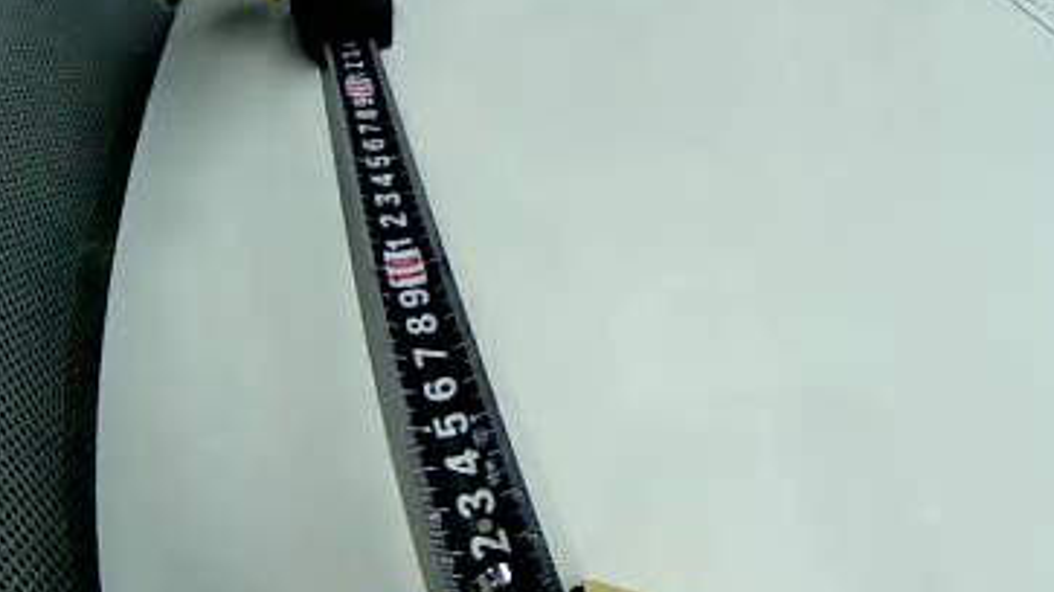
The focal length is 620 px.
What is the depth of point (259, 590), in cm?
13.3
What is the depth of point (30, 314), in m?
0.177
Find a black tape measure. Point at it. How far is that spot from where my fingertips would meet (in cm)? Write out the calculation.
Where the fingertips would meet: pixel (516, 590), depth ≈ 12.5 cm
Black tape measure: pixel (460, 474), depth ≈ 13.8 cm
Forward = object depth − fingertip depth = 13.8 − 12.5 = 1.3 cm
Right of the fingertips ≈ -1.3 cm
Down from the fingertips ≈ -2.4 cm
Distance = √(forward² + right² + down²) = √(1.3² + (-1.3)² + (-2.4)²) = 3.0 cm
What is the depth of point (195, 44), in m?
0.292
